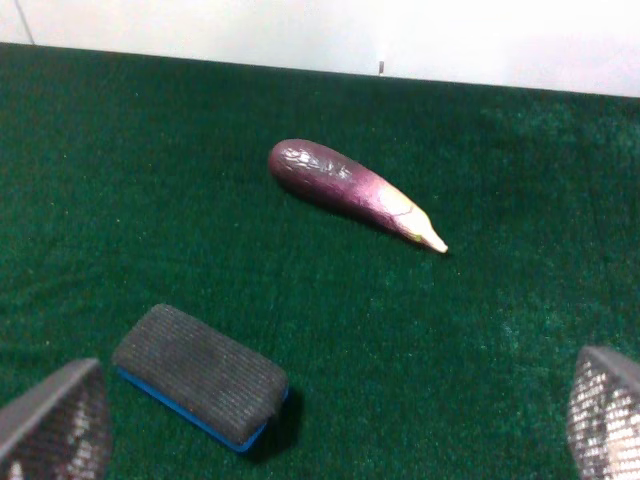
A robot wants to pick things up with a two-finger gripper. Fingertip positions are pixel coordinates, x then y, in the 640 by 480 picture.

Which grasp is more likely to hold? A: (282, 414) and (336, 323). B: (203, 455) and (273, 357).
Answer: B

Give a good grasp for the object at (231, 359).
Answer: [[165, 428], [239, 340]]

